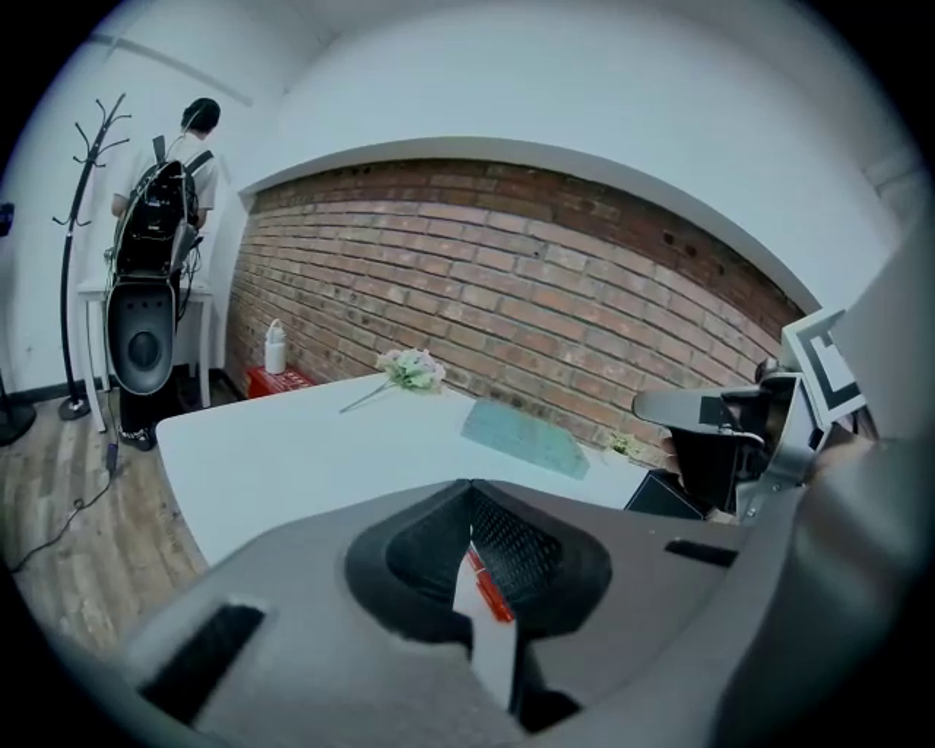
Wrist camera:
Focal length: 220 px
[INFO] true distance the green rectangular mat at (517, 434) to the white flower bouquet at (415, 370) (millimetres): 274
